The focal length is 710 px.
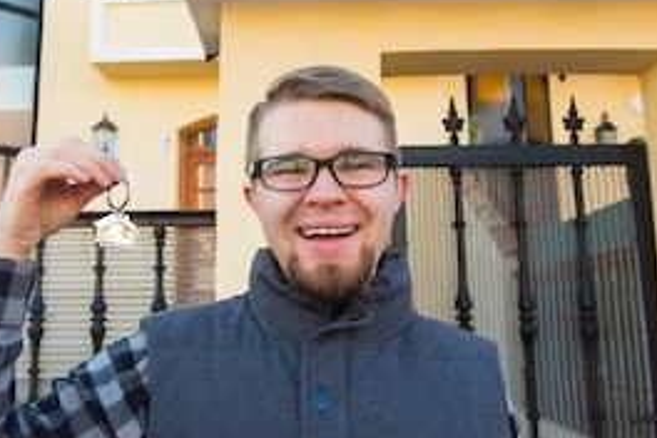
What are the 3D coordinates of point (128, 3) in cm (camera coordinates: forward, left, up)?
(802, 234, 252)

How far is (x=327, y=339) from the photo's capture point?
148 cm

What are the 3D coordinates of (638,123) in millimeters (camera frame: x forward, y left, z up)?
(8225, -3530, 1123)

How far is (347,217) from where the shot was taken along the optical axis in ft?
4.72

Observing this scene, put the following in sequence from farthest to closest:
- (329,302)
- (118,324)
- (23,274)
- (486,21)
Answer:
1. (118,324)
2. (486,21)
3. (329,302)
4. (23,274)

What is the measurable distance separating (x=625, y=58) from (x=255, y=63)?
1.48 metres

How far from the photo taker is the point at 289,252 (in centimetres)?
146

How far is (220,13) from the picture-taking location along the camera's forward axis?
271 cm

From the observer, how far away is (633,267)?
9.79ft

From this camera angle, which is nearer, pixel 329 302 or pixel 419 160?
pixel 329 302

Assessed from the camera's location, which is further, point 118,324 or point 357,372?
point 118,324

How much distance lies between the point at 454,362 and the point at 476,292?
1.49 metres

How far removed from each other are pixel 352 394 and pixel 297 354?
0.14 m

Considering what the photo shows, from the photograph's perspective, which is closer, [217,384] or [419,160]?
[217,384]

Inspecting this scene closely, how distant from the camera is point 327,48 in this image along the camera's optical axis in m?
2.69

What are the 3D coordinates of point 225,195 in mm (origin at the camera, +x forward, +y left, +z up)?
(2648, 391, 96)

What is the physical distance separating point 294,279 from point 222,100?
1340 mm

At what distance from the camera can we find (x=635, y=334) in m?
2.97

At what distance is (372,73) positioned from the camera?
2.73 meters

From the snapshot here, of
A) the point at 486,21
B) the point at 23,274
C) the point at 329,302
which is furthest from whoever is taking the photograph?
the point at 486,21

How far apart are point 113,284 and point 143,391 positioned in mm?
2255

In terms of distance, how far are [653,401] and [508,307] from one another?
638 mm

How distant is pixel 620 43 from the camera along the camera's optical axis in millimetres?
2766
